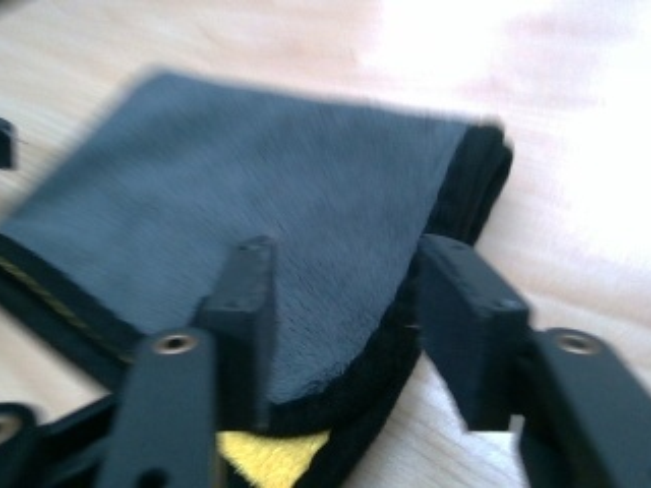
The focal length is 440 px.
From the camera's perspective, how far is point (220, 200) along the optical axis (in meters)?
0.187

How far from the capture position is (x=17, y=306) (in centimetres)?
17.8

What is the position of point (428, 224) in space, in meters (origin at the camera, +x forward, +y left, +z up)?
(0.149, -0.034, 0.006)

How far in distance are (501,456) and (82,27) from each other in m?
0.441

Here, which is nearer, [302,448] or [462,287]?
[462,287]

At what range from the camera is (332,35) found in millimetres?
288

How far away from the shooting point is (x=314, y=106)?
19.6 cm

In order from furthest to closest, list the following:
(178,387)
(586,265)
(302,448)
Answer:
(586,265), (302,448), (178,387)

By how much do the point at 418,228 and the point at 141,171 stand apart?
0.439 ft

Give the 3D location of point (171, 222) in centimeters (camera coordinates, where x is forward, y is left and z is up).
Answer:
(18.7, 6.6, 0.9)

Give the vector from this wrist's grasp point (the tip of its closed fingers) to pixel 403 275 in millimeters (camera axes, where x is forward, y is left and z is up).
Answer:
(28, -19, -4)

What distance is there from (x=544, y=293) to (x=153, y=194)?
164mm

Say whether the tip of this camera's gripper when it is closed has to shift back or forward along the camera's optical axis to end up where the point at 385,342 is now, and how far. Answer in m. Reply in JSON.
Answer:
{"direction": "forward", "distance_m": 0.020}

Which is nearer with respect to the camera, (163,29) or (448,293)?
(448,293)

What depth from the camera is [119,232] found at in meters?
0.189

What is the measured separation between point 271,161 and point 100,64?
222mm

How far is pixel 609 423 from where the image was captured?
5.2 centimetres

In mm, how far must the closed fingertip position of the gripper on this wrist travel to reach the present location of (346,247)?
49

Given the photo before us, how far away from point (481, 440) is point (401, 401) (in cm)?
2.4

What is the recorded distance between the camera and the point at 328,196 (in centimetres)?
17.3

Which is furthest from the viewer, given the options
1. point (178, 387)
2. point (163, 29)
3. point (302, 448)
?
point (163, 29)

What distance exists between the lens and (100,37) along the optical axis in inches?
14.06

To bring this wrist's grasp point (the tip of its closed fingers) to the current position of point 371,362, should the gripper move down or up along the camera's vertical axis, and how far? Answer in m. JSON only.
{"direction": "down", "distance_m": 0.029}

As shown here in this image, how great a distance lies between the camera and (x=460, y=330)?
0.074m

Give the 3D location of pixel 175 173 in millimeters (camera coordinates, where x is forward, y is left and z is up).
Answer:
(201, 69, 32)

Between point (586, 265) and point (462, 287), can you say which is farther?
point (586, 265)

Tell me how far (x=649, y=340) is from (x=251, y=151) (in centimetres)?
16.0
